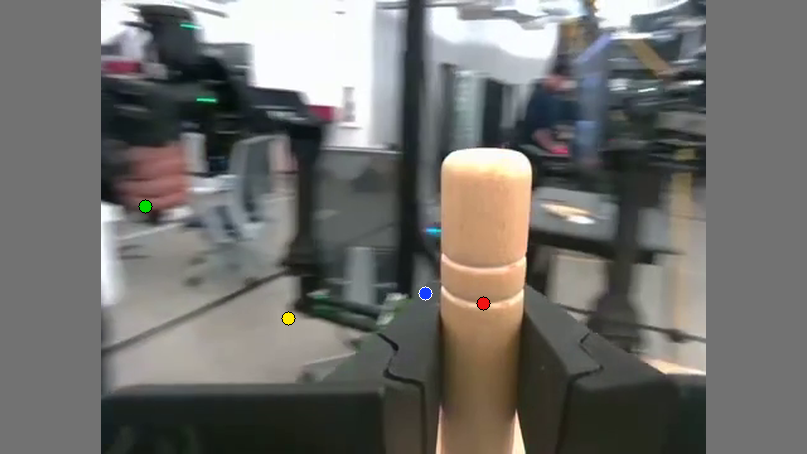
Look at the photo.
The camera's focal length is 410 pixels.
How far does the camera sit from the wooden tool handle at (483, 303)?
0.078 metres.
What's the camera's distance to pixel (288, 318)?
2.513 metres.
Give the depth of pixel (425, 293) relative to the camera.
0.094 metres.
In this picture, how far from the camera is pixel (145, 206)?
0.497 metres.
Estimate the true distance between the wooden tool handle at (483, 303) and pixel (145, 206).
0.526 metres.
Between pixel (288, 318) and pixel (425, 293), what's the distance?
2.573 metres.
